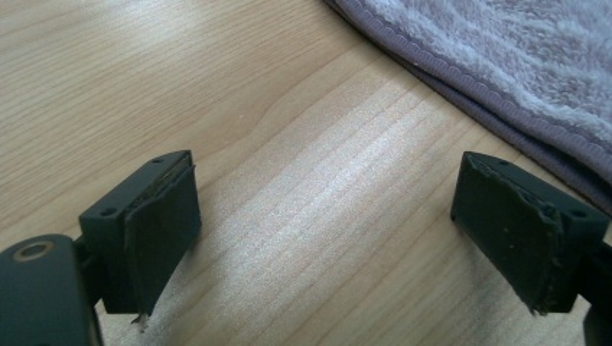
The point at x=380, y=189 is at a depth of 10.8 cm.
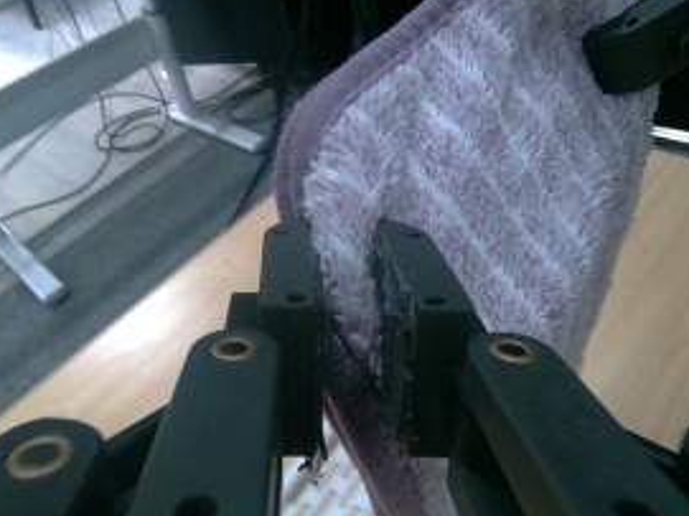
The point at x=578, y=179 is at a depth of 15.8 cm.
